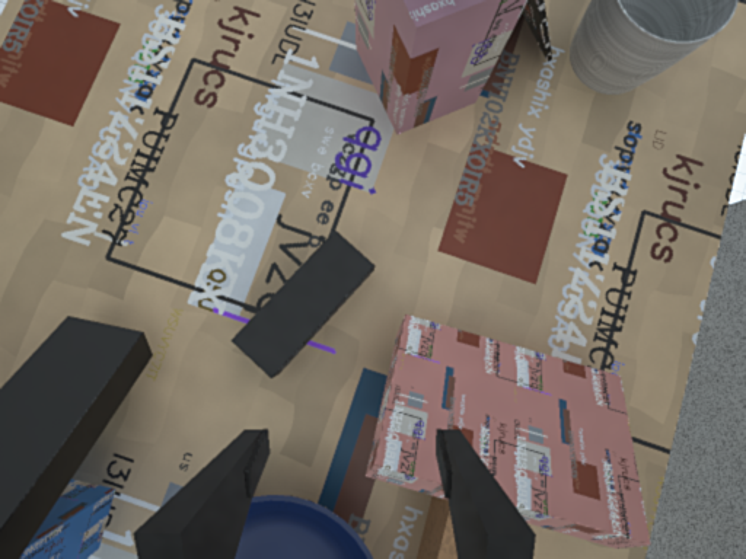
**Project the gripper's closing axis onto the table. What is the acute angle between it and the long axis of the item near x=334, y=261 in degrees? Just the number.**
48

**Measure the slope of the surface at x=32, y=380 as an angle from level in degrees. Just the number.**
39

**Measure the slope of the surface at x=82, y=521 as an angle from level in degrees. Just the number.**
90

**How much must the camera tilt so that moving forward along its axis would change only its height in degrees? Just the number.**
7

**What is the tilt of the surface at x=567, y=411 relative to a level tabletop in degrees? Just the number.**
31

